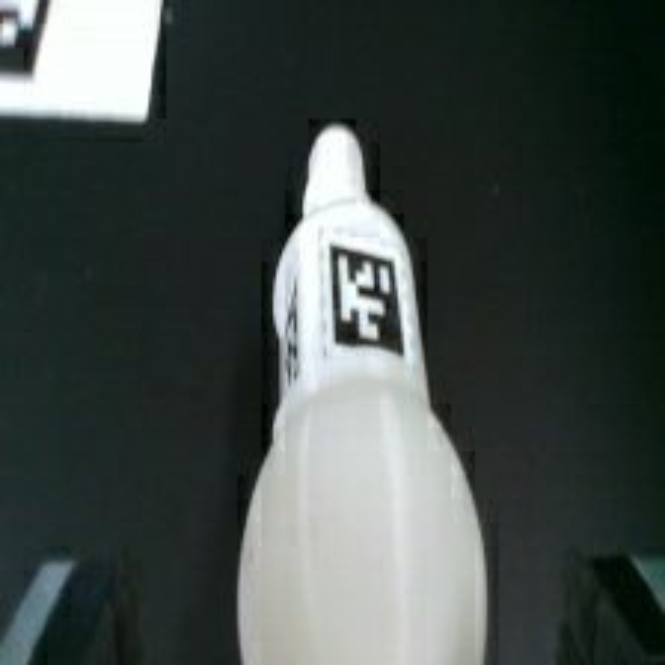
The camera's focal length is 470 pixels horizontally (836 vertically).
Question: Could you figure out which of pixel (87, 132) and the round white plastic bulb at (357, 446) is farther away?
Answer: pixel (87, 132)

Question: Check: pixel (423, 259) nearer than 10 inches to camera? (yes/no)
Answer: yes

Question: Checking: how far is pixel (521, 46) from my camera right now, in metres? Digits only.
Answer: 0.213

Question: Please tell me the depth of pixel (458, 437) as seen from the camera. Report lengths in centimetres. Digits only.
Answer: 16.2

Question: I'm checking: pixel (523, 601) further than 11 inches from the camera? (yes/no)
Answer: no

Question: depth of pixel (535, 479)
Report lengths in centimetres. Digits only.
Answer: 15.9

